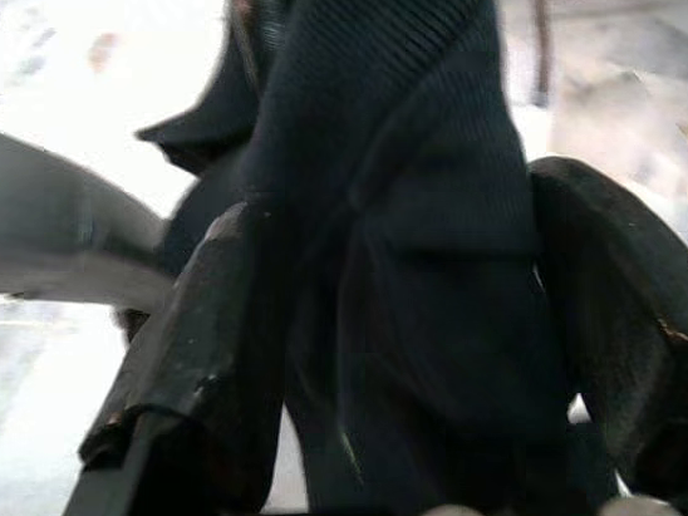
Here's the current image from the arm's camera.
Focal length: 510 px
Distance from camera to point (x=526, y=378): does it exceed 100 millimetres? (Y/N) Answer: N
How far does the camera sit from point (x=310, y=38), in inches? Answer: 3.0
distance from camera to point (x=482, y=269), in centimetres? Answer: 8.2
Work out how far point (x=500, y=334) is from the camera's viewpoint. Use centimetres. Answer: 8.4
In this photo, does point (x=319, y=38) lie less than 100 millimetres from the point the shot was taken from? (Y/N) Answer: Y
